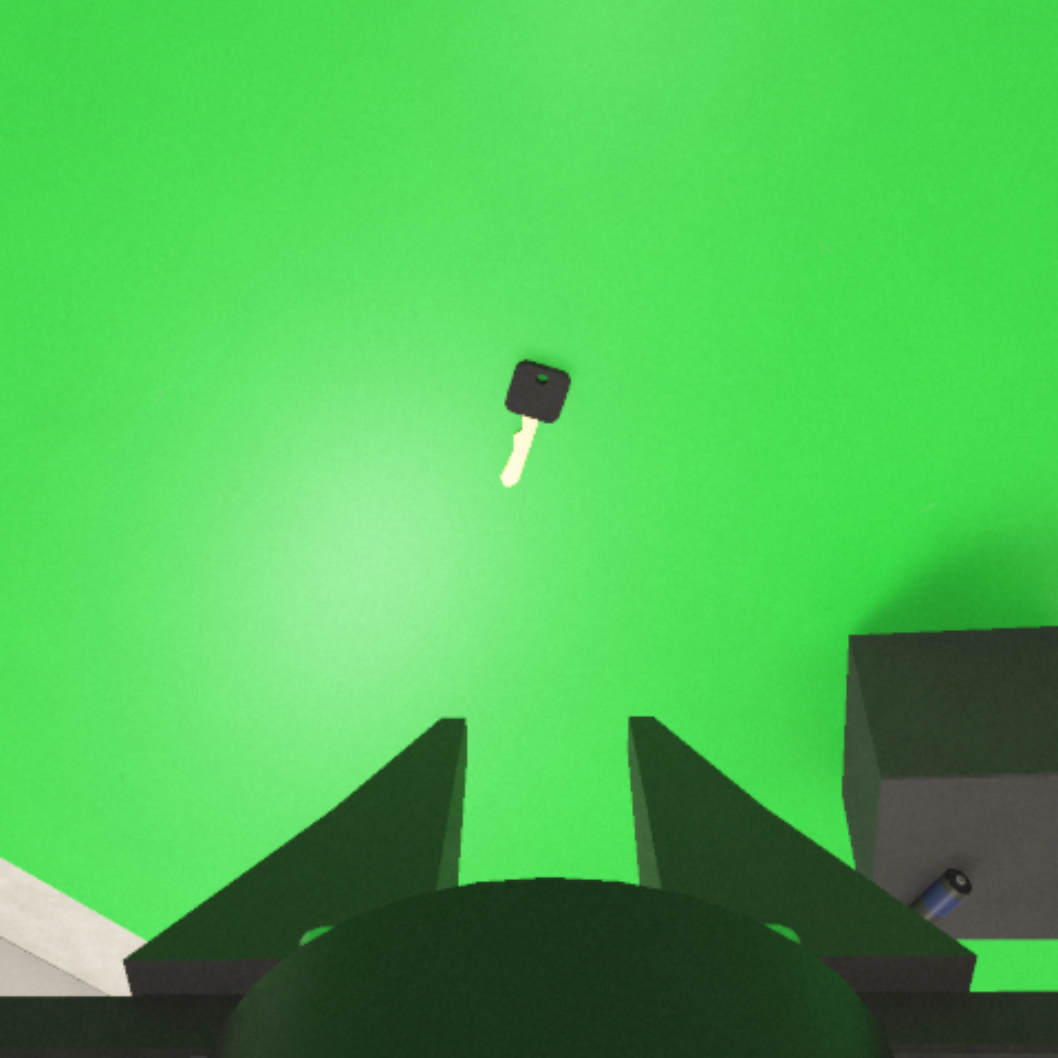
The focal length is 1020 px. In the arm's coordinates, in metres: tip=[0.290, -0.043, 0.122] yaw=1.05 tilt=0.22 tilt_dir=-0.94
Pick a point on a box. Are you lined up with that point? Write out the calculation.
Box: pixel (979, 776)
Where the gripper would land: (607, 192)
Error right in the picture: about 0.129 m
Error up in the picture: about -0.167 m
Picture right, in the arm's axes = (cos(yaw), sin(yaw)) = (cos(1.05), sin(1.05)) = (0.498, 0.867)
Picture up, in the arm's axes = (-sin(yaw), cos(yaw)) = (-0.867, 0.498)
Move = error right * picture right + error up * picture up = 0.129 * (0.498, 0.867) + (-0.167) * (-0.867, 0.498) = (0.209, 0.029) m
New position = tip + move = (0.290, -0.043) + (0.209, 0.029) = (0.499, -0.014) m
Distance to move = sqrt(0.209^2 + 0.029^2) = 0.211 m
Lined up (within 0.02 m)? 0.211 >= 0.02, so no
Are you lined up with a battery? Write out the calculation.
Battery: pixel (942, 895)
Where the gripper would land: (607, 192)
Error right in the picture: about 0.126 m
Error up in the picture: about -0.220 m
Picture right, in the arm's axes = (cos(yaw), sin(yaw)) = (cos(1.05), sin(1.05)) = (0.498, 0.867)
Picture up, in the arm's axes = (-sin(yaw), cos(yaw)) = (-0.867, 0.498)
Move = error right * picture right + error up * picture up = 0.126 * (0.498, 0.867) + (-0.220) * (-0.867, 0.498) = (0.253, 0.000) m
New position = tip + move = (0.290, -0.043) + (0.253, 0.000) = (0.543, -0.043) m
Distance to move = sqrt(0.253^2 + 0.000^2) = 0.253 m
Lined up (within 0.02 m)? 0.253 >= 0.02, so no
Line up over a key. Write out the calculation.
Key: pixel (532, 408)
Where the gripper would land: (607, 192)
Error right in the picture: about -0.024 m
Error up in the picture: about -0.073 m
Picture right, in the arm's axes = (cos(yaw), sin(yaw)) = (cos(1.05), sin(1.05)) = (0.498, 0.867)
Picture up, in the arm's axes = (-sin(yaw), cos(yaw)) = (-0.867, 0.498)
Move = error right * picture right + error up * picture up = -0.024 * (0.498, 0.867) + (-0.073) * (-0.867, 0.498) = (0.051, -0.057) m
New position = tip + move = (0.290, -0.043) + (0.051, -0.057) = (0.341, -0.100) m
Distance to move = sqrt(0.051^2 + (-0.057)^2) = 0.076 m
Lined up before moving (within 0.02 m)? 0.076 >= 0.02, so no
